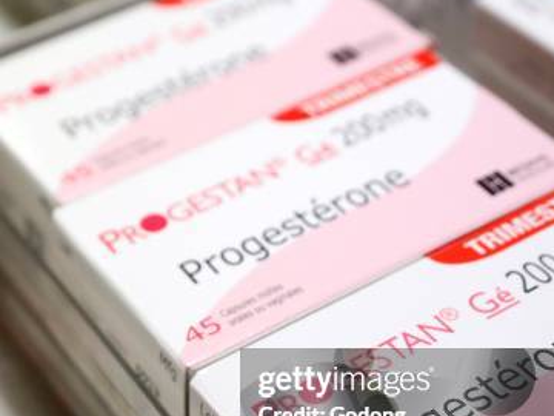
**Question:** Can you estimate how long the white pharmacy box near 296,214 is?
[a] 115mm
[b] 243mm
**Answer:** [a] 115mm

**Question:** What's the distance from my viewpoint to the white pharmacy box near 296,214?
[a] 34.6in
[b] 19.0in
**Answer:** [b] 19.0in

